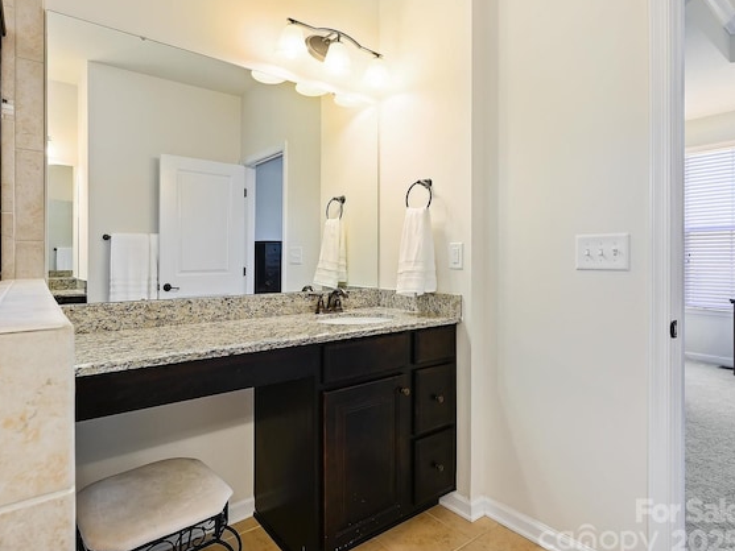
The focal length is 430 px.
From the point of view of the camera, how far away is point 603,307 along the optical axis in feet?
5.37

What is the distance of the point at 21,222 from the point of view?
1349 millimetres

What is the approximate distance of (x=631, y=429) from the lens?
1580mm

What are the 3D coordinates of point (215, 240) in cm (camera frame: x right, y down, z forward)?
(-65, -15, 184)

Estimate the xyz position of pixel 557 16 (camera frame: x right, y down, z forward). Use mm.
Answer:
(754, -1032, 1721)

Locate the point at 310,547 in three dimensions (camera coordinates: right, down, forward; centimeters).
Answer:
(-20, 96, 157)

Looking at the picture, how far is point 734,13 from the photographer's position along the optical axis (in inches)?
111

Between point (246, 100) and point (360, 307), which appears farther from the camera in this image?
point (360, 307)

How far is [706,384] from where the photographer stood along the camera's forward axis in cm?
400

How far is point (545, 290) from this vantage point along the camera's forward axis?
1792 millimetres

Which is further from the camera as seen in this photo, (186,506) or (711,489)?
(711,489)

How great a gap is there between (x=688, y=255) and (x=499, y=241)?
4146 millimetres

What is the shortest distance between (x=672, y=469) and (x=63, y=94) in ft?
7.89

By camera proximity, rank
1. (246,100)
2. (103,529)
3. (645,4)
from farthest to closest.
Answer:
(246,100)
(645,4)
(103,529)

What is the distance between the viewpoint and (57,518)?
0.56 meters

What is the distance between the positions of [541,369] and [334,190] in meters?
1.31

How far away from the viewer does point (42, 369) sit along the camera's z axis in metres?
0.54

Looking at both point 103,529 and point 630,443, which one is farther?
point 630,443

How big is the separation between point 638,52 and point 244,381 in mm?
1733

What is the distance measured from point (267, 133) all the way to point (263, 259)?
1.93 feet

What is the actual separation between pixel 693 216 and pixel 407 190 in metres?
4.17

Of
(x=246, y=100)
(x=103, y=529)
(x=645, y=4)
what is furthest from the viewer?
(x=246, y=100)

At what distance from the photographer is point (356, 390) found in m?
1.64
